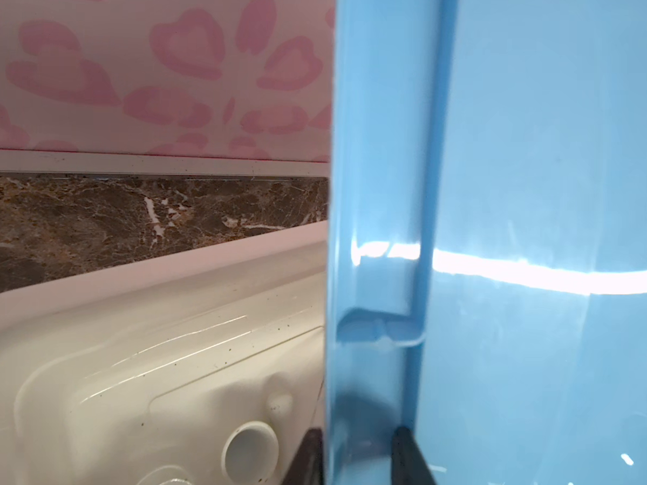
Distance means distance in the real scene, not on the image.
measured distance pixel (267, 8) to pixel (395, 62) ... 259 mm
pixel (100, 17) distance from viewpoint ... 266 mm
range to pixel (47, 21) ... 262 mm
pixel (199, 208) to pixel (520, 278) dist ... 348 mm
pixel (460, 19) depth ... 74 mm
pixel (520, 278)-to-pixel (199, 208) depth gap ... 297 mm
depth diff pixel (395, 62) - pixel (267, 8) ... -213 mm
